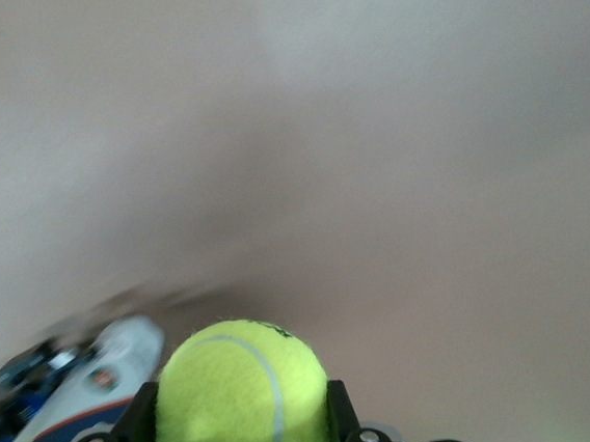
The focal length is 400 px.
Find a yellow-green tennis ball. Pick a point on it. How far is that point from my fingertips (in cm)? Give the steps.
Where the fingertips would meet: at (242, 396), depth ≈ 16.4 cm
Yellow-green tennis ball: at (242, 399), depth ≈ 12.9 cm
Ahead = object depth - fingertip depth = 12.9 - 16.4 = -3.5 cm
Right of the fingertips ≈ 0.2 cm
Down from the fingertips ≈ -1.2 cm
Total distance = √(ahead² + right² + down²) = √((-3.5)² + 0.2² + (-1.2)²) = 3.7 cm
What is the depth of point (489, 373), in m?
0.489
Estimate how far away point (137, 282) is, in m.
0.466
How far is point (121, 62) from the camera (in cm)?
36.6
